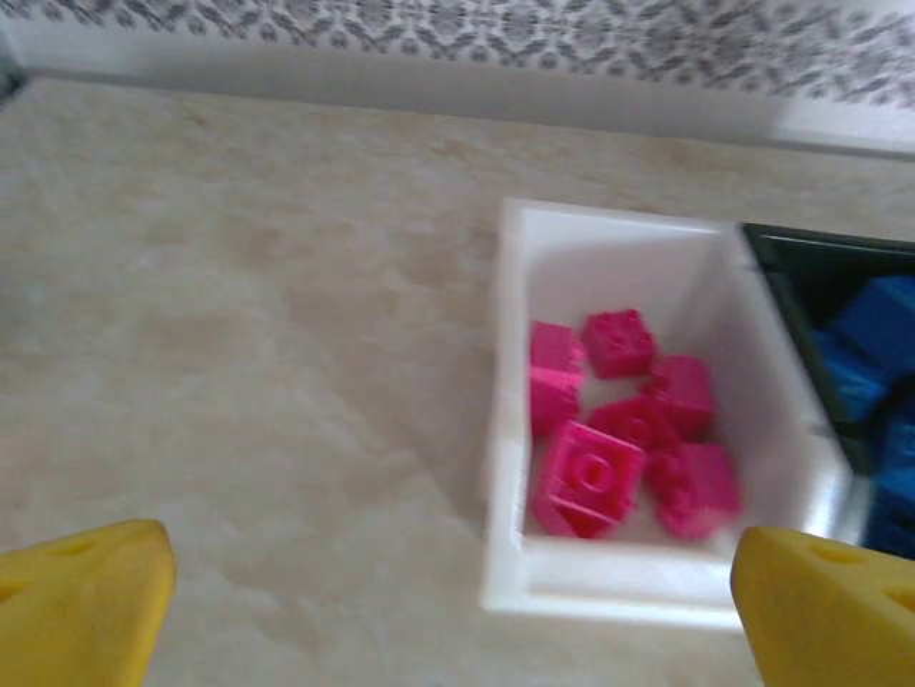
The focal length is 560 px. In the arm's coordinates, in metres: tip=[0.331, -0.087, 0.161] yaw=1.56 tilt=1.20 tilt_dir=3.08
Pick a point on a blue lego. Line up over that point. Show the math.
Blue lego: pixel (859, 379)
Going straight down, the gripper lands: below the picture
Offset right in the picture ≈ 0.205 m
Offset up in the picture ≈ 0.130 m
Picture right, in the arm's axes = (cos(yaw), sin(yaw)) = (cos(1.56), sin(1.56)) = (0.011, 1.000)
Picture up, in the arm's axes = (-sin(yaw), cos(yaw)) = (-1.000, 0.011)
Move = offset right × picture right + offset up × picture up = 0.205 × (0.011, 1.000) + 0.130 × (-1.000, 0.011) = (-0.128, 0.206) m
New position = tip + move = (0.331, -0.087) + (-0.128, 0.206) = (0.203, 0.119) m
Length of the move = √((-0.128)² + 0.206²) = 0.243 m
Lined up already (within 0.02 m)? 0.243 ≥ 0.02, so no
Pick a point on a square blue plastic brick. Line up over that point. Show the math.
Square blue plastic brick: pixel (875, 322)
Going straight down, the gripper lands: below the picture
Offset right in the picture ≈ 0.222 m
Offset up in the picture ≈ 0.160 m
Picture right, in the arm's axes = (cos(yaw), sin(yaw)) = (cos(1.56), sin(1.56)) = (0.011, 1.000)
Picture up, in the arm's axes = (-sin(yaw), cos(yaw)) = (-1.000, 0.011)
Move = offset right × picture right + offset up × picture up = 0.222 × (0.011, 1.000) + 0.160 × (-1.000, 0.011) = (-0.158, 0.224) m
New position = tip + move = (0.331, -0.087) + (-0.158, 0.224) = (0.173, 0.137) m
Length of the move = √((-0.158)² + 0.224²) = 0.274 m
Lined up already (within 0.02 m)? 0.274 ≥ 0.02, so no
